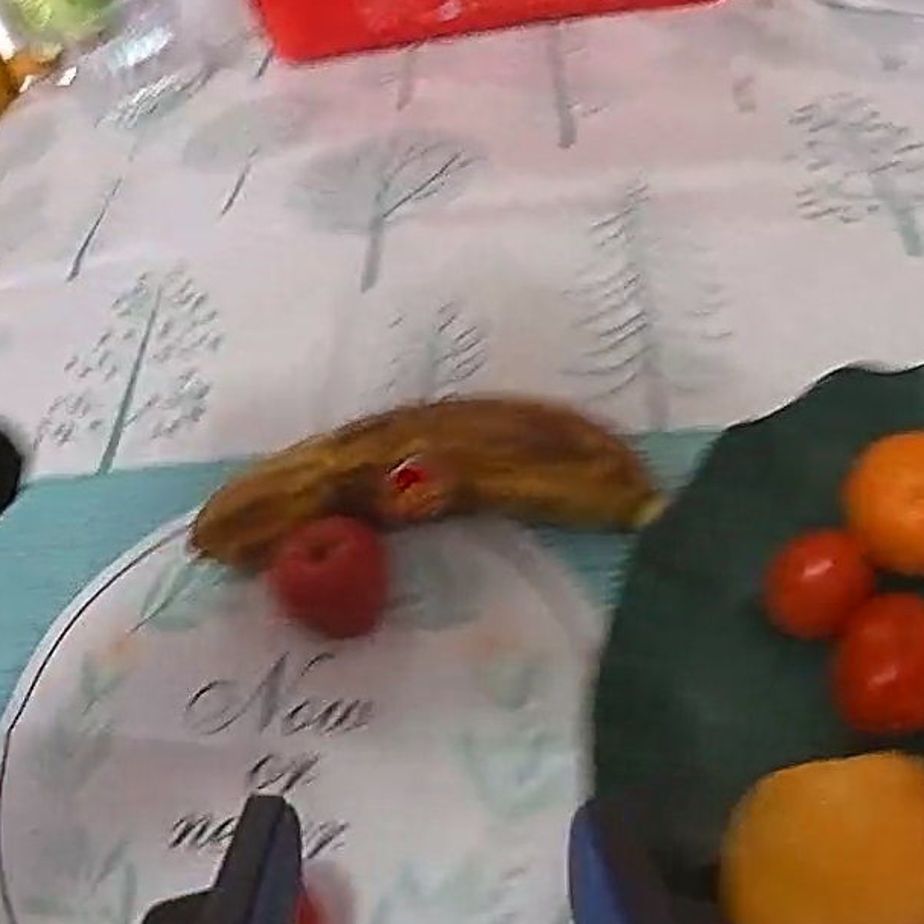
If I crop a thin strip at a time from the left side, which of the browned banana or the big yellow fruit located at (848,871) stays in the picture longer?
=> the big yellow fruit
Which side border of the image, right or left, has less space between it and the dark green leaf-shaped plate located at (685,518)?
=> right
Sweeping your gaze up the frame from its lower edge, which would you notice first, the browned banana or the big yellow fruit located at (848,871)?
=> the big yellow fruit
To keep a tool well away from the big yellow fruit located at (848,871), on which side of the red fruit located at (331,574) should it wait, right or left in the image?
=> left
